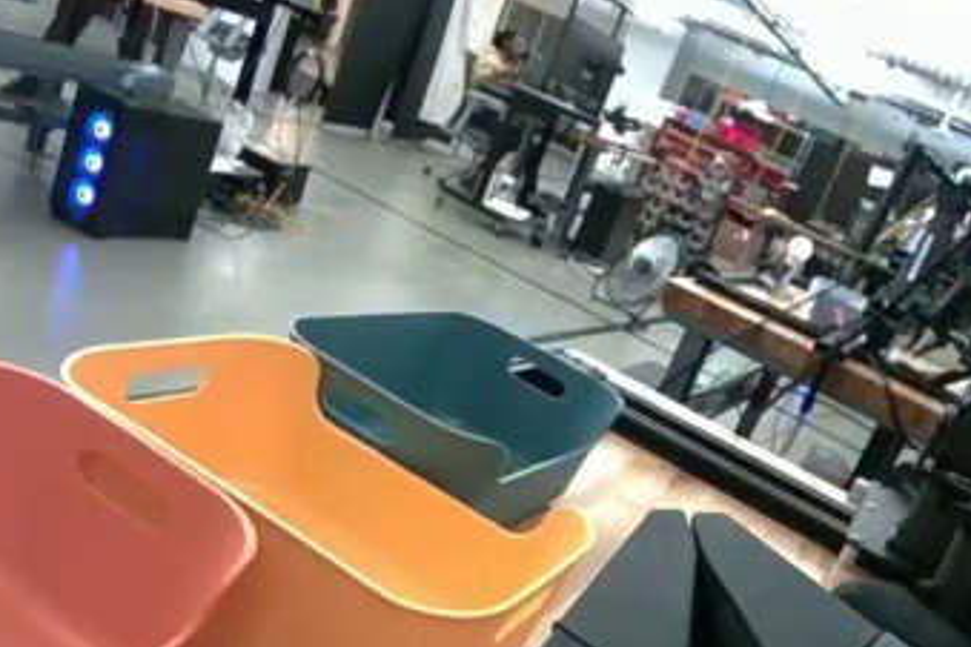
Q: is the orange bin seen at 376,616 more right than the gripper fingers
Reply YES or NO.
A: NO.
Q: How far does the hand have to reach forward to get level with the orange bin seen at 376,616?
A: 16.3 cm.
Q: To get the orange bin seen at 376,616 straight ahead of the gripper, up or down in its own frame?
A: Down.
